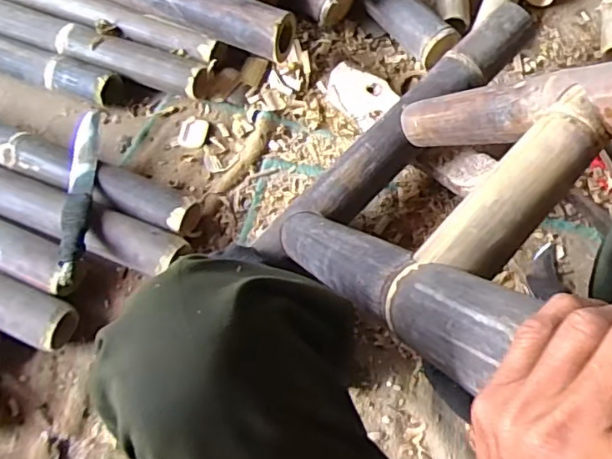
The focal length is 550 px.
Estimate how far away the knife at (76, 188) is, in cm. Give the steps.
Edges: (93, 110), (64, 287)
Actual size across the line of sight ≈ 25.3 cm
Size in the image = √((93 − 64)² + (287 − 110)²) = 179 px
Depth = focal length × actual size ÷ size in the image = 550 × 25.3 ÷ 179 = 77.7 cm
